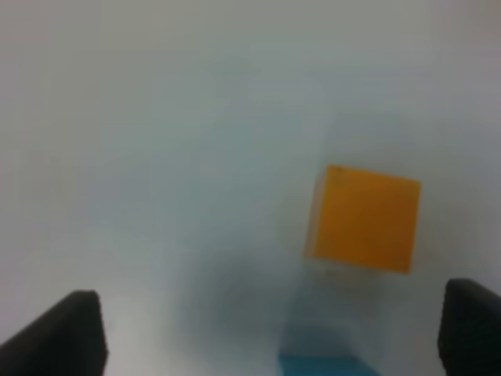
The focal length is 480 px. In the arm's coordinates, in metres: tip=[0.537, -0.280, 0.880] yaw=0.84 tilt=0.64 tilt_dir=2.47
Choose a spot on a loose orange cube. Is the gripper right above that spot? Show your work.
Loose orange cube: at (365, 219)
Going straight down, the gripper lands at: (258, 308)
Error right in the image ≈ 0.044 m
Error up in the image ≈ 0.035 m
Image right, in the arm's axes = (cos(yaw), sin(yaw)) = (cos(0.84), sin(0.84)) = (0.667, 0.745)
Image up, in the arm's axes = (-sin(yaw), cos(yaw)) = (-0.745, 0.667)
Move = error right × image right + error up × image up = 0.044 × (0.667, 0.745) + 0.035 × (-0.745, 0.667) = (0.003, 0.056) m
Target = tip + move = (0.537, -0.280) + (0.003, 0.056) = (0.540, -0.224) m
Distance to move = √(0.003² + 0.056²) = 0.056 m
Lined up (within 0.02 m)? 0.056 ≥ 0.02, so no
